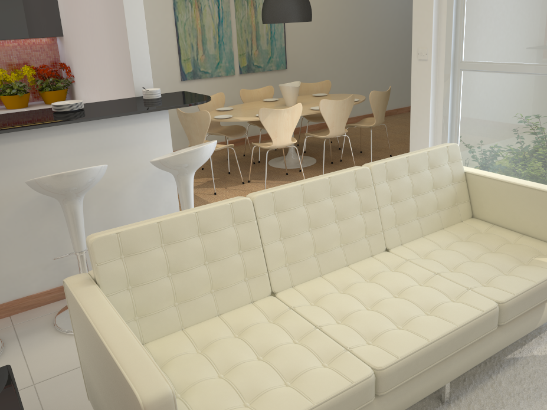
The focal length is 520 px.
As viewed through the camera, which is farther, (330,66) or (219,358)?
(330,66)

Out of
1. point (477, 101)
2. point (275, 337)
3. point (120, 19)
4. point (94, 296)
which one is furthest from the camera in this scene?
point (477, 101)

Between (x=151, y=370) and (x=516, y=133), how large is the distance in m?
4.11

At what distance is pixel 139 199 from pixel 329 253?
1.60m

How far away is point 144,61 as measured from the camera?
4120 mm

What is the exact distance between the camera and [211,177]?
6206 millimetres

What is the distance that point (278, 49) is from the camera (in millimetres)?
7622

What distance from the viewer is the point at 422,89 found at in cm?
520

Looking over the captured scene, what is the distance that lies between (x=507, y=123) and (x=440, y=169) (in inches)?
73.8

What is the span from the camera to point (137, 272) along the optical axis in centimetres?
225

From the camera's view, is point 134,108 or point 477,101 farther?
point 477,101

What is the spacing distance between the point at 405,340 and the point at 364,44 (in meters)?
7.18

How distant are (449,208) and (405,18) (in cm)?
660

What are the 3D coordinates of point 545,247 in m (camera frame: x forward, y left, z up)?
(2.95, -1.54, -0.24)

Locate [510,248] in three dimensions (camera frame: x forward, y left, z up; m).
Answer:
(2.95, -1.34, -0.25)

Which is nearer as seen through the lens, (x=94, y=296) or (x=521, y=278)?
(x=94, y=296)

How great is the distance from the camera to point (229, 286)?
8.13 feet

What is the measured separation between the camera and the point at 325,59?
8170 mm

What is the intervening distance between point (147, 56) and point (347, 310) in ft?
8.94

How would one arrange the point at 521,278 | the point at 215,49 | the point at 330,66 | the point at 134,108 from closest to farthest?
1. the point at 521,278
2. the point at 134,108
3. the point at 215,49
4. the point at 330,66

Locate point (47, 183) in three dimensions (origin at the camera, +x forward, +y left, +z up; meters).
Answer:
(2.86, 1.23, 0.12)

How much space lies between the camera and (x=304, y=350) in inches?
85.9

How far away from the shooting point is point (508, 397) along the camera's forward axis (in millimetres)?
2473
